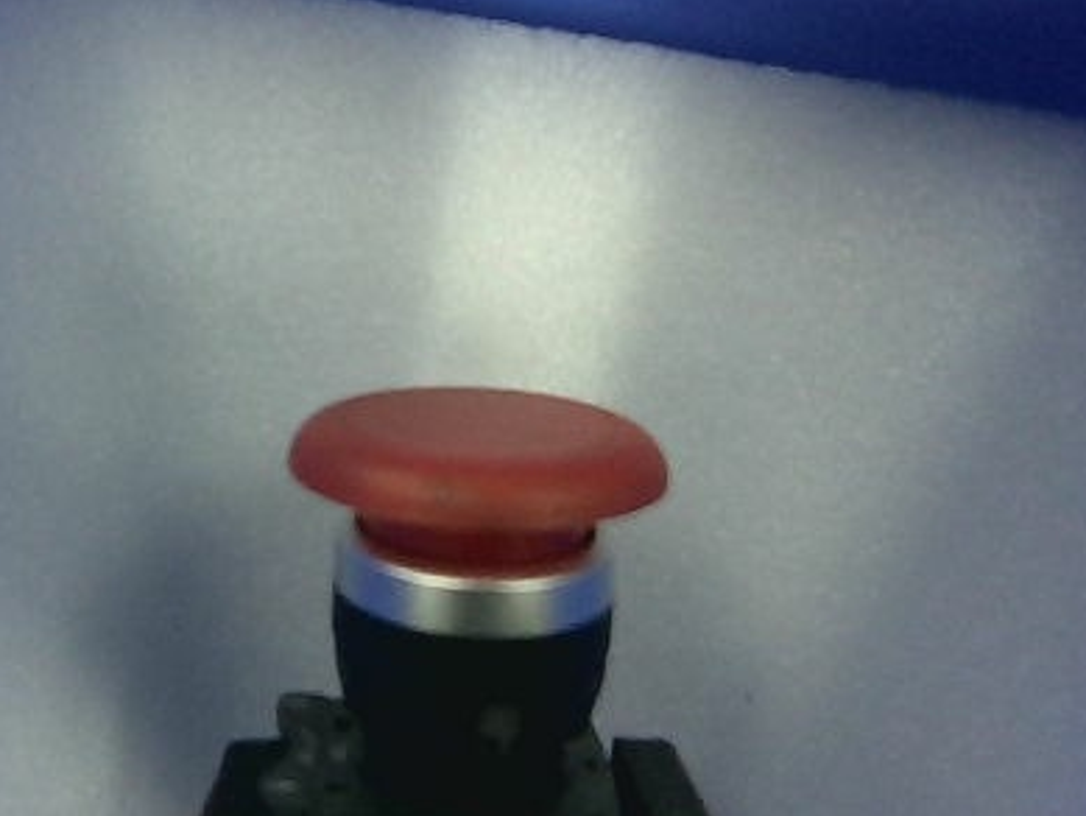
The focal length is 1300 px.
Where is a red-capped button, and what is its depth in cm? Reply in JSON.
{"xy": [467, 479], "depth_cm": 13.0}
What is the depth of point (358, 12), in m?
0.160
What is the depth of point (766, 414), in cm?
16.4
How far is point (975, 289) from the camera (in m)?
0.161
